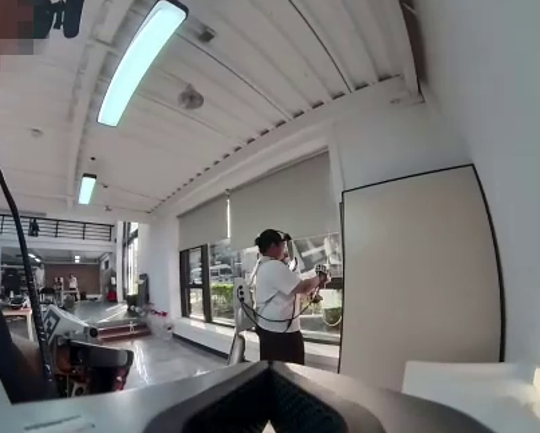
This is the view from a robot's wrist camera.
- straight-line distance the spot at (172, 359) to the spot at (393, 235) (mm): 3261
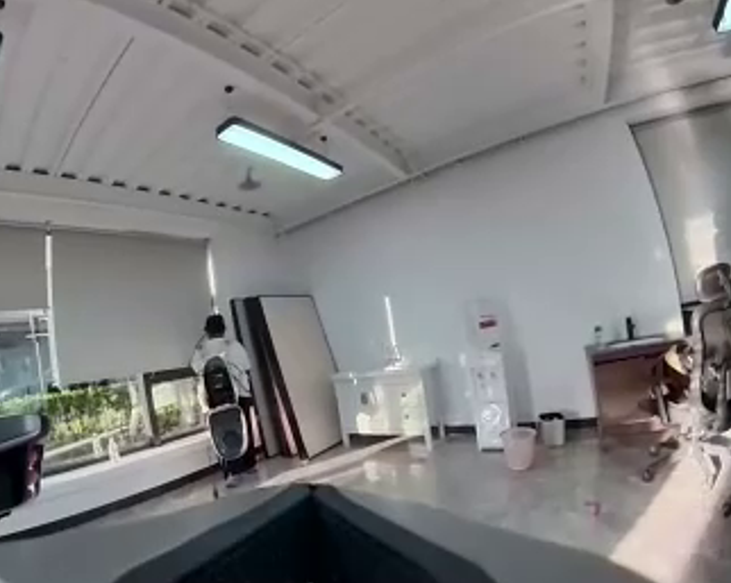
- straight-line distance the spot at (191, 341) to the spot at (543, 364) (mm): 3577
